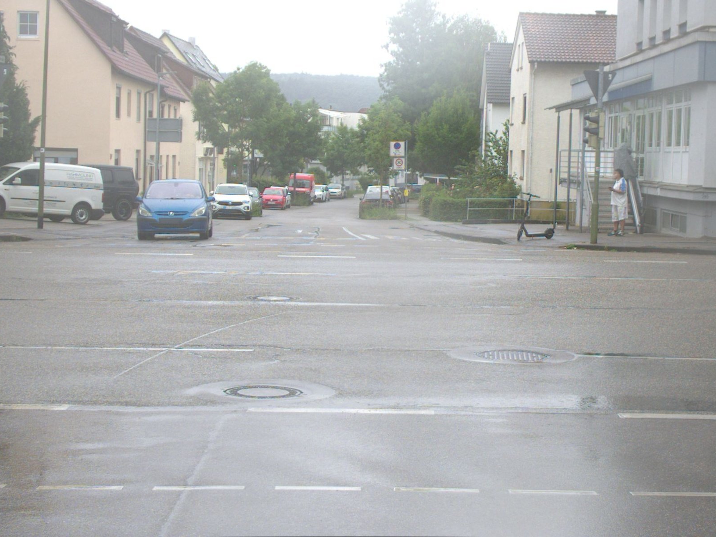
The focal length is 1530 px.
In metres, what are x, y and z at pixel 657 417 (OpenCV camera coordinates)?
(2.43, 1.20, 12.46)

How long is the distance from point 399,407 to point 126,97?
180 ft

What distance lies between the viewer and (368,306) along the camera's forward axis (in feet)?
66.8

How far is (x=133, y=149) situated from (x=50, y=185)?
73.6 feet

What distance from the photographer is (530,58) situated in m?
79.5

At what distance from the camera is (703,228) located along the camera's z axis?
39.1 m

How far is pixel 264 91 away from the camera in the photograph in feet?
254

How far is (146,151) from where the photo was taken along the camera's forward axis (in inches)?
2871

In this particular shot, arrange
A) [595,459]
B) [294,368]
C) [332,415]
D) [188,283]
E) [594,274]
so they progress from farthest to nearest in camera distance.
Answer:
[594,274] → [188,283] → [294,368] → [332,415] → [595,459]

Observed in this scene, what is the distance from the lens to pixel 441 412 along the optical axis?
12.4m

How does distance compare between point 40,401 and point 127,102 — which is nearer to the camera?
point 40,401

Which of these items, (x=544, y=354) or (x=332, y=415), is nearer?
(x=332, y=415)

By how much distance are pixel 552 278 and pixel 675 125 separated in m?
19.9

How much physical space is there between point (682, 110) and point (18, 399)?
3252cm

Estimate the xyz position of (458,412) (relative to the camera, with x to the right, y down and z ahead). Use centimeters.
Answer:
(82, 118, 1260)

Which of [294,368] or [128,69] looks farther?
[128,69]

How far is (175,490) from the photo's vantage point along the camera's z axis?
9.17m

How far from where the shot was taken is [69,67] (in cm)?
6559

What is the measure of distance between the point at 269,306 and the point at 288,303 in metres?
0.47

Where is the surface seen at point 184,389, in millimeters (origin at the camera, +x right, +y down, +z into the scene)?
(-1536, 1059, 13546)

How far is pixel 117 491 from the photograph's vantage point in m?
9.12

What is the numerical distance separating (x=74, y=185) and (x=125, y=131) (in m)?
19.2

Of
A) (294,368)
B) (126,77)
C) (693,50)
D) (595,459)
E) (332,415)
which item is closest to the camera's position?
(595,459)
